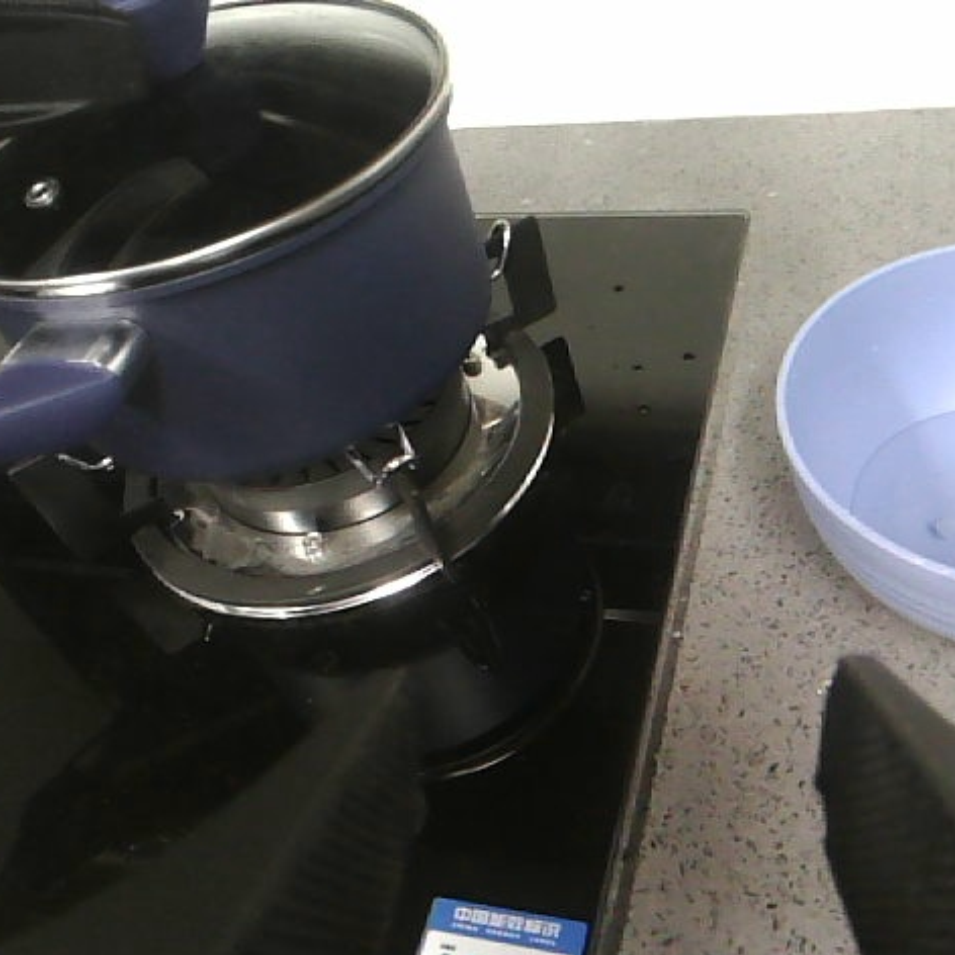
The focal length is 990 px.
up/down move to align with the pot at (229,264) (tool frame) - Up: 2.8 centimetres
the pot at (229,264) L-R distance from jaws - Left: 10.4 centimetres
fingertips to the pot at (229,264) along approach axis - 17.1 centimetres
